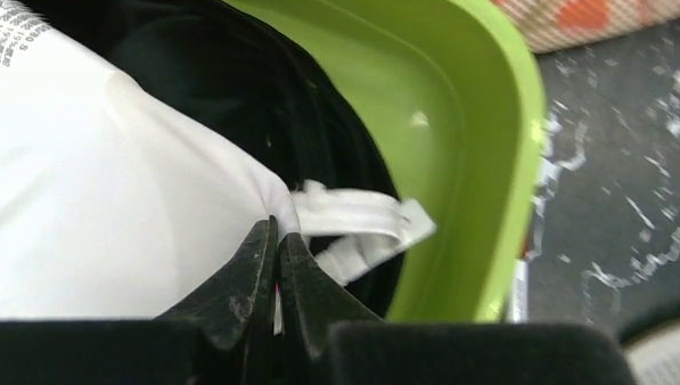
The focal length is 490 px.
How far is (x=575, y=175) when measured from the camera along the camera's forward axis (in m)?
0.26

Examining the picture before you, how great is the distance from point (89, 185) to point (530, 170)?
6.02 inches

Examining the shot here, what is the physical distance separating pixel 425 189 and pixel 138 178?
0.528 ft

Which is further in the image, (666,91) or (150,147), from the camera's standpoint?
(666,91)

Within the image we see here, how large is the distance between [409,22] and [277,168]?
0.291ft

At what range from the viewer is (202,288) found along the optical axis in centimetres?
9.0

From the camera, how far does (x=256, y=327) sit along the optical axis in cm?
7.2

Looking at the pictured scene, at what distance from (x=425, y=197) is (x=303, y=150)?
7.7 centimetres

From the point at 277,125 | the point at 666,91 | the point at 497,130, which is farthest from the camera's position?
the point at 666,91

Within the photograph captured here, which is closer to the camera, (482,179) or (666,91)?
(482,179)

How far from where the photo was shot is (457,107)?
0.827ft

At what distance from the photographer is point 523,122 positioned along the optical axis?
7.36 inches

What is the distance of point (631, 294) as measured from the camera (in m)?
0.26

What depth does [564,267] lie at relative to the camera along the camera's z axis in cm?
26.5

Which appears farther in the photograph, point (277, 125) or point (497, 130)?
point (277, 125)

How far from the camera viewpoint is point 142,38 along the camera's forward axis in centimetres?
22.5

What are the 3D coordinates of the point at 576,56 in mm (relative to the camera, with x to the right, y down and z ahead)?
(118, -69, 258)

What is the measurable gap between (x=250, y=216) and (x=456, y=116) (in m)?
0.14

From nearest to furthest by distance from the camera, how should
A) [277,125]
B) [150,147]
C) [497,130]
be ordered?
1. [150,147]
2. [497,130]
3. [277,125]

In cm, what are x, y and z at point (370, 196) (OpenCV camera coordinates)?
(1.2, 0.1, 19.9)

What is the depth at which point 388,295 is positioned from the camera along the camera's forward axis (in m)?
0.23

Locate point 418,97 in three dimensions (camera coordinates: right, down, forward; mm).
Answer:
(40, -50, 262)

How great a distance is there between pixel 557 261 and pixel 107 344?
0.27 m
